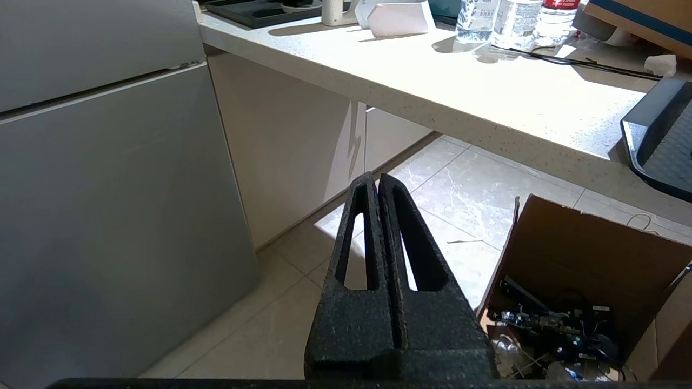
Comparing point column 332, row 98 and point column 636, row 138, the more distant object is point column 332, row 98.
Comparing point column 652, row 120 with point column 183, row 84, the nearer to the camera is point column 652, row 120.
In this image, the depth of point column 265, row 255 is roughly 1.213 m.
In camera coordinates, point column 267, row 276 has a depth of 1.156 m.
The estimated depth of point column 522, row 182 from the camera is 1.543 m.
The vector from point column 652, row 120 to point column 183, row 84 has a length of 0.729 m.
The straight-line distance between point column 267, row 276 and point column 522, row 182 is 1.161 m.
